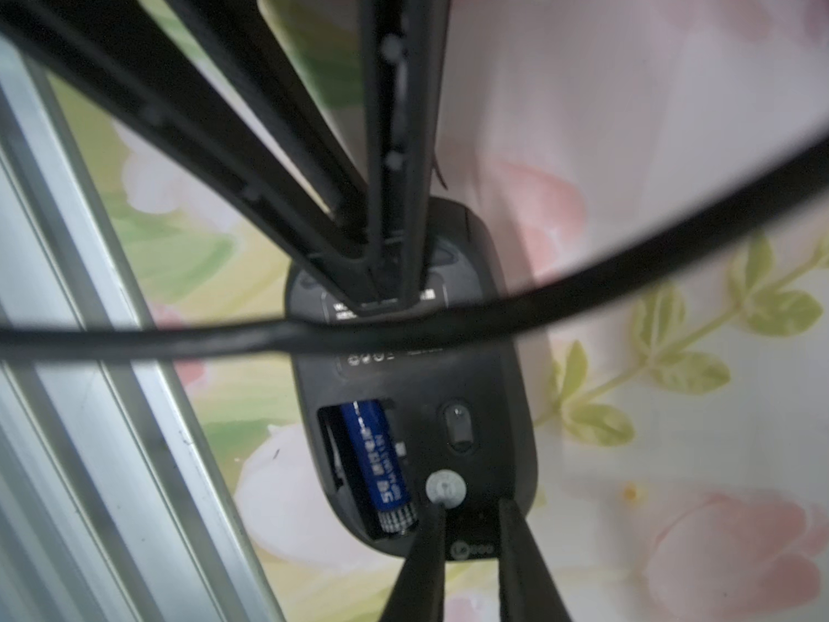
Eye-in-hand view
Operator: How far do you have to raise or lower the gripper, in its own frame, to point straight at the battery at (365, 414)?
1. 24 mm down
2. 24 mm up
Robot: 2.
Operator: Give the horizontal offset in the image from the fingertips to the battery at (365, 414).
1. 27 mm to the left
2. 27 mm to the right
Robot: 1.
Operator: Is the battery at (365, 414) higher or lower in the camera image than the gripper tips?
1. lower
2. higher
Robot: 2.
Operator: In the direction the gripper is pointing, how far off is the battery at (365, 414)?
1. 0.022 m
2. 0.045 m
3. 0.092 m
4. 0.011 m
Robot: 4.
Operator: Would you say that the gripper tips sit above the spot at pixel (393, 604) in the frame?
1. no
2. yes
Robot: 2.
